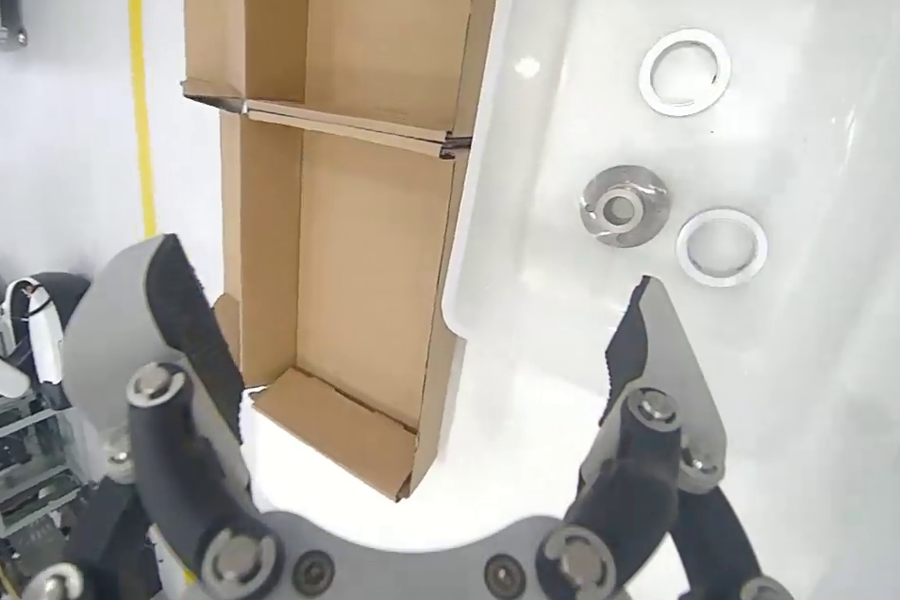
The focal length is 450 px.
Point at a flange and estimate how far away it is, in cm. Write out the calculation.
Pixel: (622, 209)
Endpoints: (625, 165), (625, 247)
Size in the image = 247 - 165 = 82 px
Physical size: about 5.4 cm
Distance = focal length * physical size / size in the image = 450 * 5.4 / 82 = 29.6 cm
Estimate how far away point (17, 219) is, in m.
2.778
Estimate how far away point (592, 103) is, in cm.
30.3
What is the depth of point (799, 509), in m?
0.286
